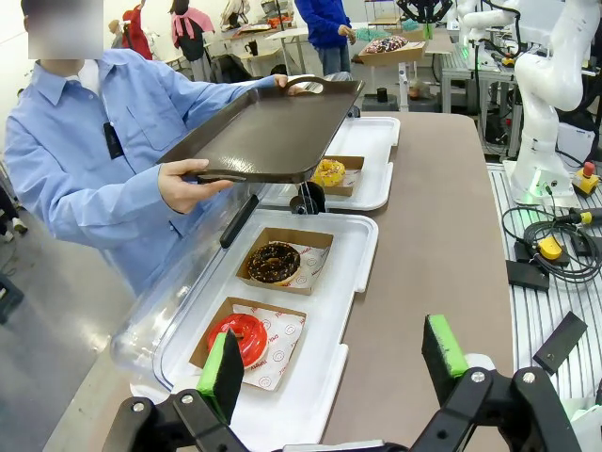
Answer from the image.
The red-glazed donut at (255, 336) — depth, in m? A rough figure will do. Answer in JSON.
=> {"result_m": 0.48}
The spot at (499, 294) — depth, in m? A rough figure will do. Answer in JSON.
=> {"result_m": 0.49}
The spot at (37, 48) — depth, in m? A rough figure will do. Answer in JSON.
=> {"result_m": 0.36}
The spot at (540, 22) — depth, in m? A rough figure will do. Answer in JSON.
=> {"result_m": 1.46}
